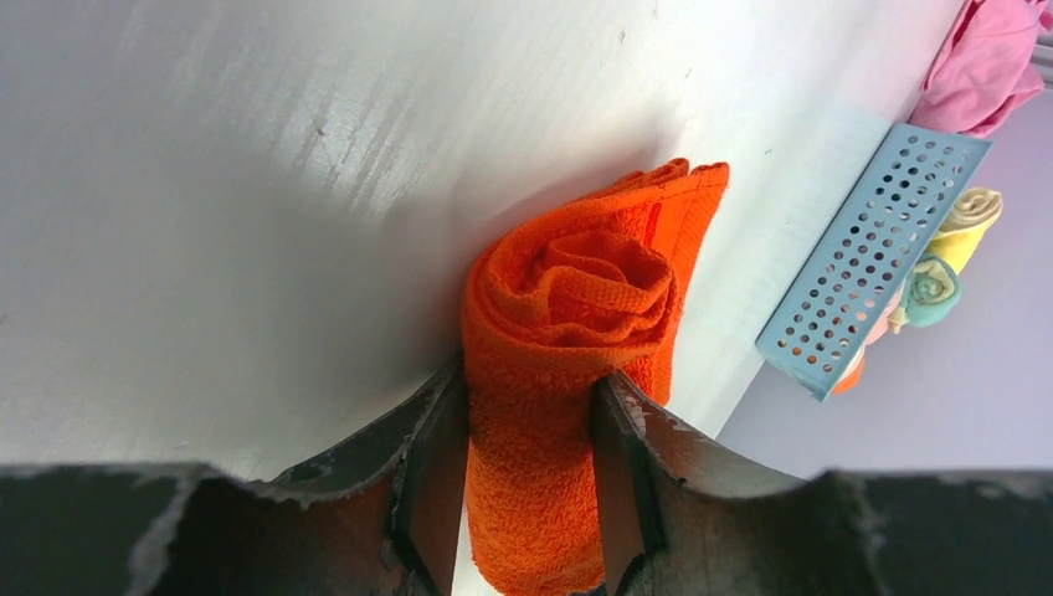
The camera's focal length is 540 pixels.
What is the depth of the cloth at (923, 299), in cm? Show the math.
Physical span ~ 6.7 cm
Edges: (909, 319), (949, 266)
Span in pixels = sqrt((949 - 909)**2 + (319 - 266)**2) = 66 px
Depth = focal length * physical span / span in pixels = 540 * 6.7 / 66 = 54.8 cm
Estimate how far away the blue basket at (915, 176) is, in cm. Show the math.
Physical span ~ 27.3 cm
Edges: (789, 374), (943, 134)
Span in pixels = sqrt((943 - 789)**2 + (374 - 134)**2) = 285 px
Depth = focal length * physical span / span in pixels = 540 * 27.3 / 285 = 51.7 cm
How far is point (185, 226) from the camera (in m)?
0.08
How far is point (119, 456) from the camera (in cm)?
8.5
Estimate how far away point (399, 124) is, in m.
0.10
